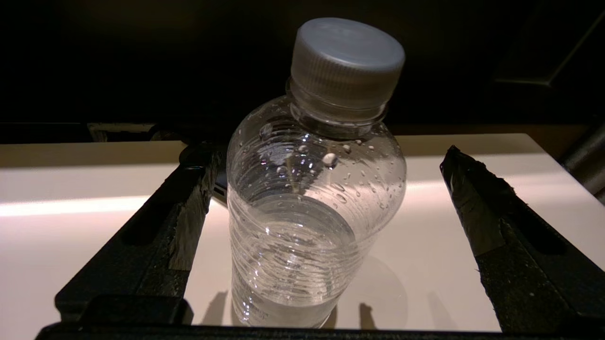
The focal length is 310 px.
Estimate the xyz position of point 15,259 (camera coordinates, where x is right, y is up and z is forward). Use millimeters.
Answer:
(-197, -59, 205)

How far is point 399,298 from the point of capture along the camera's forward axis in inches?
8.59

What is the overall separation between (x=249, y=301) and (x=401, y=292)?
123 millimetres

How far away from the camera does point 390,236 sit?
0.844 ft

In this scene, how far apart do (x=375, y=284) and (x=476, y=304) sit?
0.076m

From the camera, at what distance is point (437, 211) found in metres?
0.283

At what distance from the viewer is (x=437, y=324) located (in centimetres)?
20.8

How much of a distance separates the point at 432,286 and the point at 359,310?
62 mm

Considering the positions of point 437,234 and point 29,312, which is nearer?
point 29,312

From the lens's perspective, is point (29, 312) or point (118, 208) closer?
point (29, 312)

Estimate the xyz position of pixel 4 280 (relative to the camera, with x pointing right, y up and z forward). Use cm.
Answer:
(-19.4, -7.0, 19.6)

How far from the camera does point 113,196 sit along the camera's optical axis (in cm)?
25.2

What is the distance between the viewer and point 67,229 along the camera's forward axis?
0.741 ft

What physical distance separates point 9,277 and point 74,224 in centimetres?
4.7

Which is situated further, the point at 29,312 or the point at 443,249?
the point at 443,249

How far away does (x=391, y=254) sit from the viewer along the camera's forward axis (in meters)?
0.244

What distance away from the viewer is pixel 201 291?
207mm

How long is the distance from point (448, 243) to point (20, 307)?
0.308m

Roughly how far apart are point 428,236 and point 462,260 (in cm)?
3.1

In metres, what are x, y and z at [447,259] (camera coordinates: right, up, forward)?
(0.117, -0.070, 0.246)

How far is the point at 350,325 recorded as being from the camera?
0.202 metres
